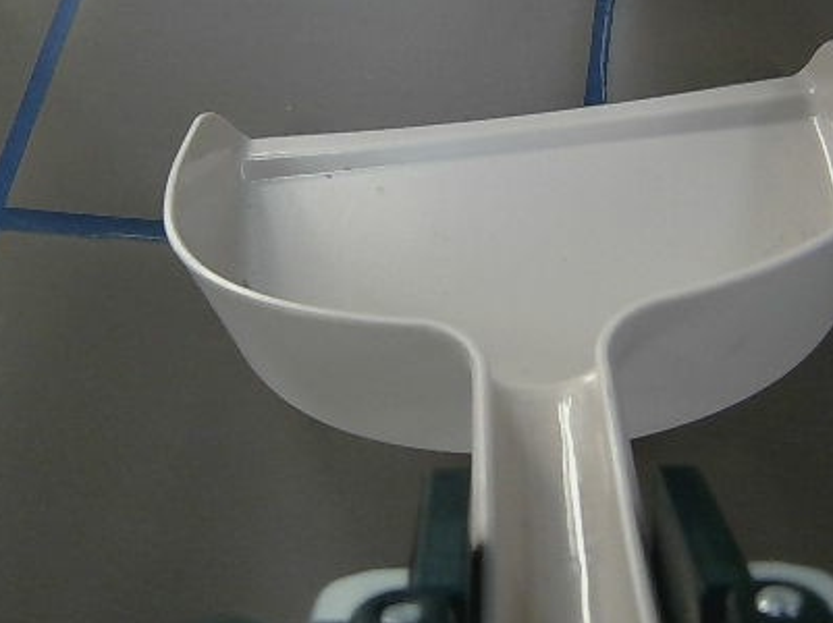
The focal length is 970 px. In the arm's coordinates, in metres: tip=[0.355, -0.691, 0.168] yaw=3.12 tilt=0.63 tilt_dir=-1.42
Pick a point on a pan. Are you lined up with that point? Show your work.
Pan: pixel (549, 262)
Spot straight below the gripper: (559, 526)
Offset right in the image: about -0.004 m
Offset up in the image: about 0.082 m
Image right, in the arm's axes = (cos(yaw), sin(yaw)) = (cos(3.12), sin(3.12)) = (-1.000, 0.022)
Image up, in the arm's axes = (-sin(yaw), cos(yaw)) = (-0.022, -1.000)
Move = offset right * image right + offset up * image up = -0.004 * (-1.000, 0.022) + 0.082 * (-0.022, -1.000) = (0.002, -0.082) m
New position = tip + move = (0.355, -0.691) + (0.002, -0.082) = (0.357, -0.773) m
Length of the move = sqrt(0.002^2 + (-0.082)^2) = 0.082 m
Lined up (within 0.02 m)? 0.082 >= 0.02, so no
